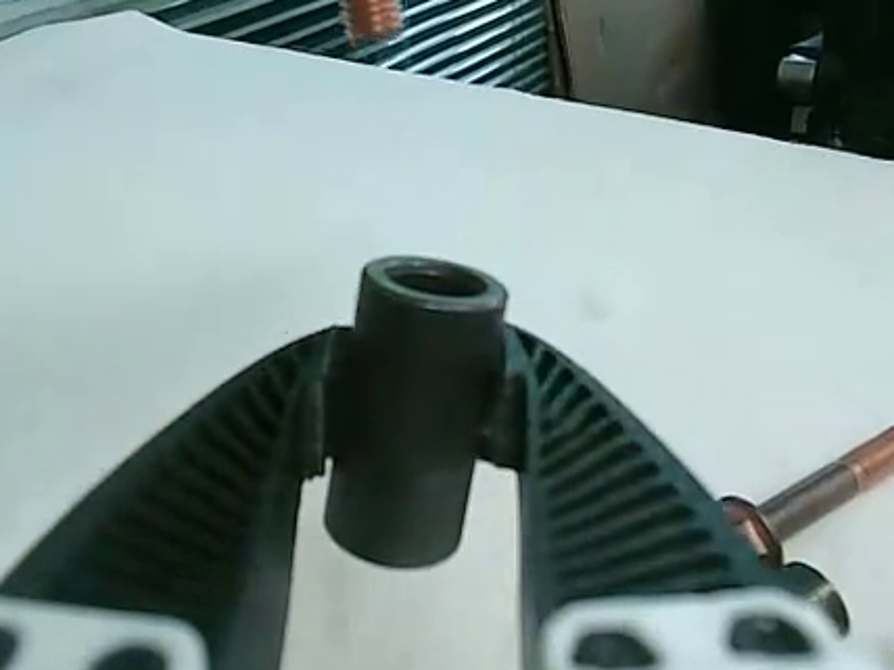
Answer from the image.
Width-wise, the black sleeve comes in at 2.0 cm.
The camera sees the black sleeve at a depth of 11.9 cm.
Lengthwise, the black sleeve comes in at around 4.0 cm.
